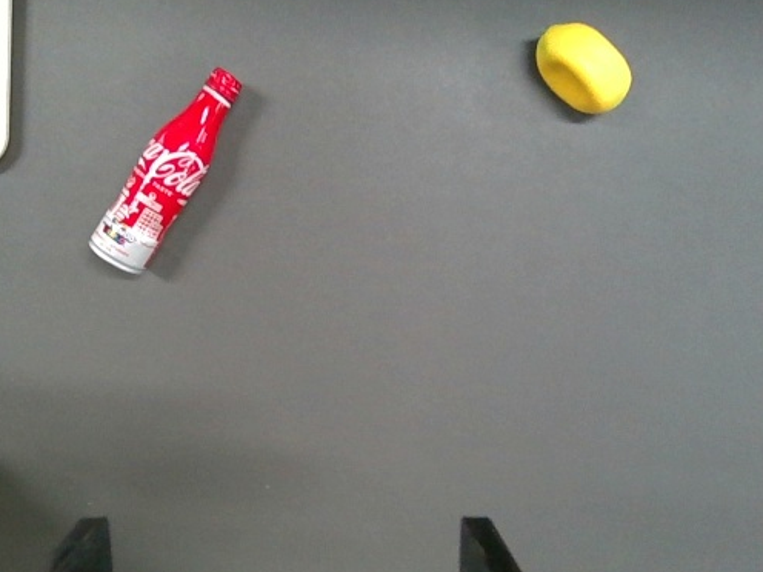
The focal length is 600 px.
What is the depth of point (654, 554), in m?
0.589
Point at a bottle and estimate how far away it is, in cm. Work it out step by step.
Pixel: (171, 169)
Opposite edges: (112, 263), (228, 74)
Apparent size = sqrt((228 - 112)^2 + (263 - 74)^2) = 222 px
Real size ≈ 18.9 cm
Depth = focal length * real size / apparent size = 600 * 18.9 / 222 = 51.1 cm
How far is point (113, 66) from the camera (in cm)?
52.4
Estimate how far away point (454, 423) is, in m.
0.569
